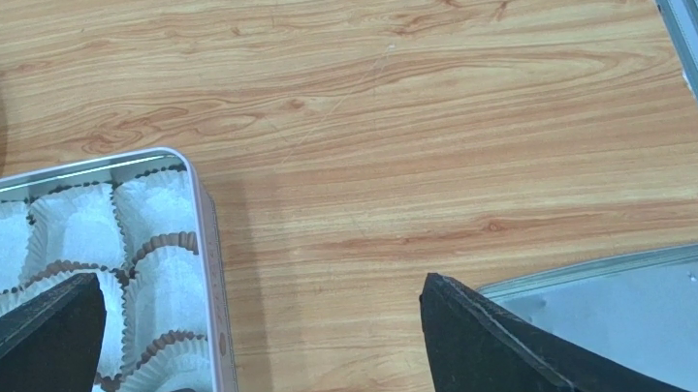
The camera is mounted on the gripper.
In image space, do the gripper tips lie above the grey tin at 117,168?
no
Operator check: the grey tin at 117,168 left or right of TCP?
left
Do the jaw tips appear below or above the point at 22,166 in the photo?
below
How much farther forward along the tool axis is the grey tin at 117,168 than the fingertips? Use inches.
7.9
